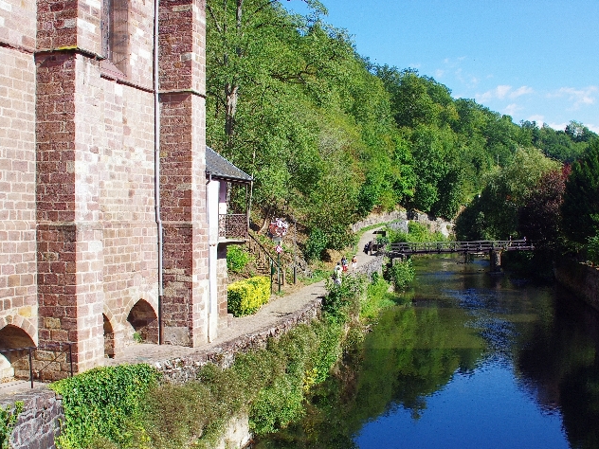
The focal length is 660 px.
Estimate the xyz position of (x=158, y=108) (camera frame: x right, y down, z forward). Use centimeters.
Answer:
(-308, -255, 1489)

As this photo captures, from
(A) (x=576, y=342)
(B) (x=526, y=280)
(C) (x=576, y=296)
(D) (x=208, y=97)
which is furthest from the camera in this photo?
(B) (x=526, y=280)

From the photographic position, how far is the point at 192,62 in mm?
15017

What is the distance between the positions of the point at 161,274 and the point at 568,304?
78.1 ft

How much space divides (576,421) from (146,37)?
44.9ft

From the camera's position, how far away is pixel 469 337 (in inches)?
968

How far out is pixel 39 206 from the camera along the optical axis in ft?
37.6

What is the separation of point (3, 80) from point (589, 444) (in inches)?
549

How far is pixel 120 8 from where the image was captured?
46.0ft

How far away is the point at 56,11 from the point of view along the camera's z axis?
1144 centimetres

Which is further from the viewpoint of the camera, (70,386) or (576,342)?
(576,342)

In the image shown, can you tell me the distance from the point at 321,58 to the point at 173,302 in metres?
16.4

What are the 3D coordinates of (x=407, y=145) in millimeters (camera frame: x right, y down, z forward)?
(11448, -8408, 69148)

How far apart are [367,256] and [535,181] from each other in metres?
15.4

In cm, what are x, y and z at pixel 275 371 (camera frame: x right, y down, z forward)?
(-55, 340, 1511)

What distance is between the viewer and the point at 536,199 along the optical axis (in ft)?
142

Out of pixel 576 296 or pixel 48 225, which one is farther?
pixel 576 296

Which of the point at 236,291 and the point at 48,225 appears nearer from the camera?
the point at 48,225

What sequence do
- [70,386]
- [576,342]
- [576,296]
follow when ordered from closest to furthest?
1. [70,386]
2. [576,342]
3. [576,296]

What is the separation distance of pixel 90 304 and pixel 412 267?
33.2 metres

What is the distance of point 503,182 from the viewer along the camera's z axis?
170 feet

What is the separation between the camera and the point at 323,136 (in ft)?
120

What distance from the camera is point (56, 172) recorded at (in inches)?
448
